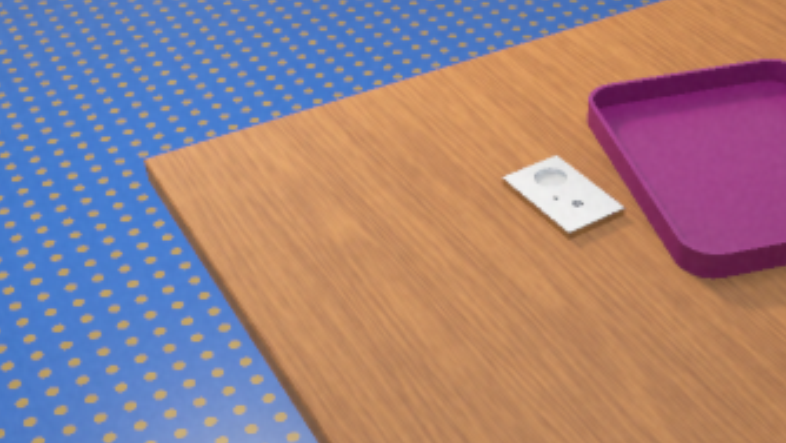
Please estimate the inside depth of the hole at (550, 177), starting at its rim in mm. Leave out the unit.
5

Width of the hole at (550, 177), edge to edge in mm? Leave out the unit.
34

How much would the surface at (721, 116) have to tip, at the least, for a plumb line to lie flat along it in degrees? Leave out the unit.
90

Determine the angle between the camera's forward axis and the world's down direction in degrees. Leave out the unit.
53

